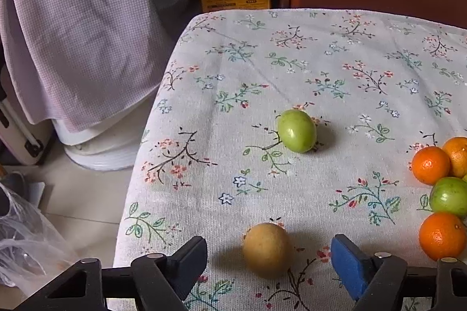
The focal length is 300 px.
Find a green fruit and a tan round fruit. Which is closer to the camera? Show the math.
Green fruit: pixel (296, 128), depth ≈ 21.3 cm
Tan round fruit: pixel (266, 242), depth ≈ 15.3 cm
Compare the depths: 15.3 < 21.3
Closer to the camera: tan round fruit
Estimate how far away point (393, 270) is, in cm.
8.9
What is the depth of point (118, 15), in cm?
40.3
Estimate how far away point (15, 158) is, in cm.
55.3
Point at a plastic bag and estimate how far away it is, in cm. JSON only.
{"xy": [27, 253], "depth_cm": 31.2}
